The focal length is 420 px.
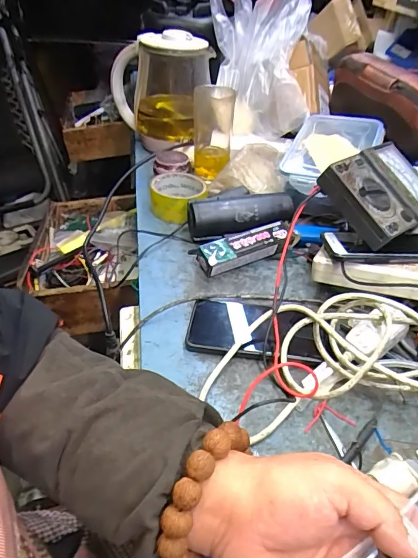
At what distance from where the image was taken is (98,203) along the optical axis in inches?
36.91

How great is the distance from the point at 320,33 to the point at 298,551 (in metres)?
1.149

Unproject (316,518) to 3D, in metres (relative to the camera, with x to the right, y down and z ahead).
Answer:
(0.062, 0.139, 0.237)

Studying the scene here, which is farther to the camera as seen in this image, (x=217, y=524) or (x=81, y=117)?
(x=81, y=117)

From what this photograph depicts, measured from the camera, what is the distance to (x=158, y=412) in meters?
0.298

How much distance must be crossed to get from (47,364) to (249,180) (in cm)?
46.9

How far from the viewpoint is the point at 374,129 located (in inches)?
28.15

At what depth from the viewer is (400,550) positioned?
0.235m

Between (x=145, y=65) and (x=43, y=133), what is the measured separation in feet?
3.718

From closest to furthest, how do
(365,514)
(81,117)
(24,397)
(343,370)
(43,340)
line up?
(365,514), (24,397), (43,340), (343,370), (81,117)

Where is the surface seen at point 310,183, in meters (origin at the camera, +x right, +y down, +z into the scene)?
(0.151, -0.140, 0.621)

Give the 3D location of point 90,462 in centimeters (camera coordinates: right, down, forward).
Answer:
(-8.1, 12.7, 29.0)

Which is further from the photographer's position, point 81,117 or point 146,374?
point 81,117

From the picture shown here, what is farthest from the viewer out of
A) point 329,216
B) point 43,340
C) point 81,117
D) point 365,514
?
point 81,117

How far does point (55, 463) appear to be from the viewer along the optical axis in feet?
1.014

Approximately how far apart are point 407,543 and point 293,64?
760 mm

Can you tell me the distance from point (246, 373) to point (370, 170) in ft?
0.959

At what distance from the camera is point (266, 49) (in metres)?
0.738

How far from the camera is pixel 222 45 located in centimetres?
75.7

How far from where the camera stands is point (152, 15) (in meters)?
0.918

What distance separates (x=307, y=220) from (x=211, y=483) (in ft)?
1.582

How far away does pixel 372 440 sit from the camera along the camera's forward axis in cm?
36.9

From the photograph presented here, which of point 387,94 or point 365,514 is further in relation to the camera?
point 387,94
